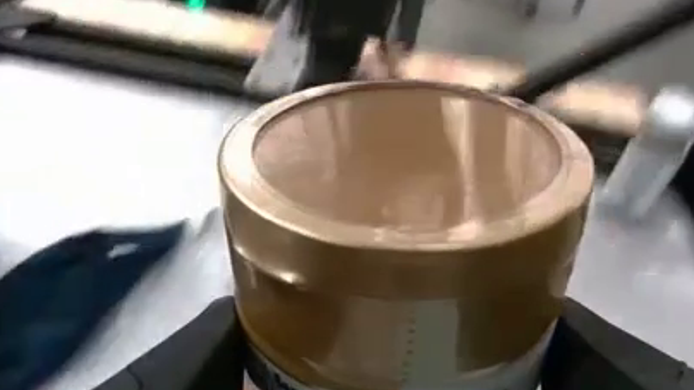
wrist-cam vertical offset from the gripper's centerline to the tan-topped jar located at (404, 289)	1 inch up
